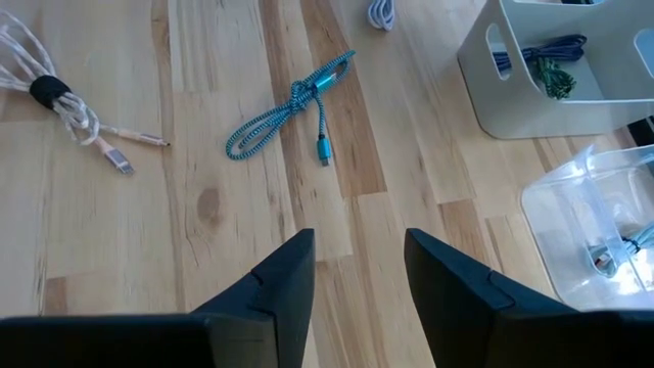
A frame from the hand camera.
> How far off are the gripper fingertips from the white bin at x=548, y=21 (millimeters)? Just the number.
397
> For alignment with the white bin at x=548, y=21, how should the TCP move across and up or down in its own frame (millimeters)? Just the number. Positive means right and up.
(228, 97)
